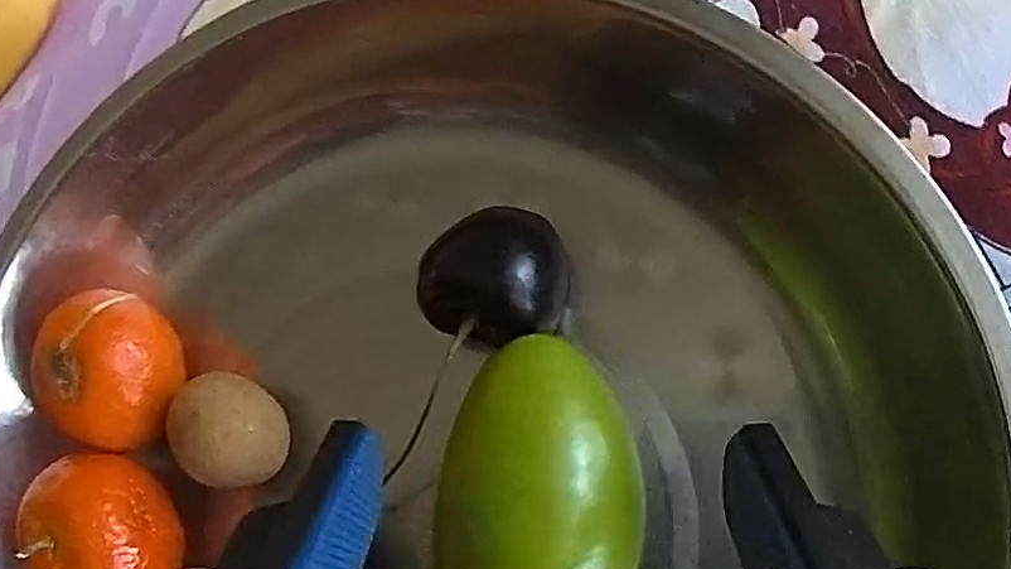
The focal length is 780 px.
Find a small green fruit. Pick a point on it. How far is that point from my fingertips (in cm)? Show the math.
Where the fingertips would meet: pixel (551, 447), depth ≈ 12.9 cm
Small green fruit: pixel (541, 475), depth ≈ 12.7 cm
Forward = object depth − fingertip depth = 12.7 − 12.9 = -0.2 cm
Right of the fingertips ≈ -0.2 cm
Down from the fingertips ≈ 0.4 cm
Total distance = √(forward² + right² + down²) = √((-0.2)² + (-0.2)² + 0.4²) = 0.5 cm
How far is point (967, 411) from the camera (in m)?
0.12
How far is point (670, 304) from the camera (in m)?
0.16
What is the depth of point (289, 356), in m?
0.17
